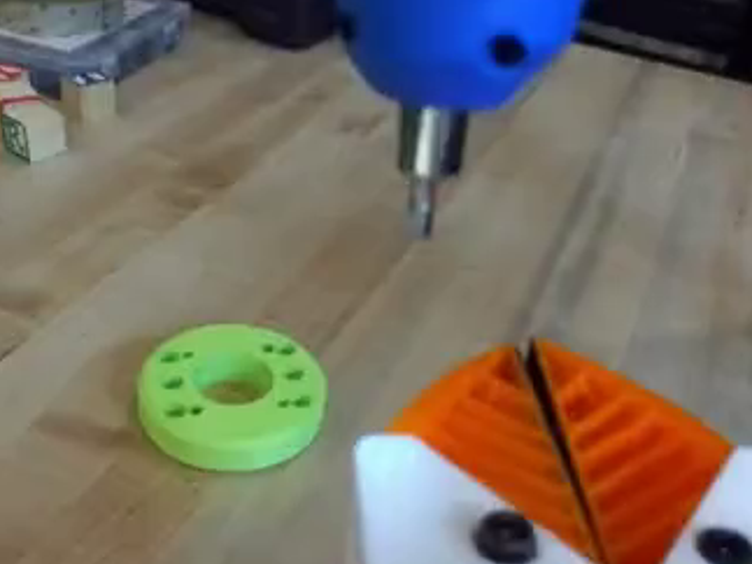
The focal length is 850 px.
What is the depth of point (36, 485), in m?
0.360
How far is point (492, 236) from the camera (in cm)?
56.7
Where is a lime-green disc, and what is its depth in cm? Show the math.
Position in the image: (231, 385)
Edges: (138, 397), (324, 397)
Size in the image = 324 - 138 = 186 px
True size ≈ 8.5 cm
Depth = focal length * true size / size in the image = 850 * 8.5 / 186 = 38.8 cm
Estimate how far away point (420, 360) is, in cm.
45.4
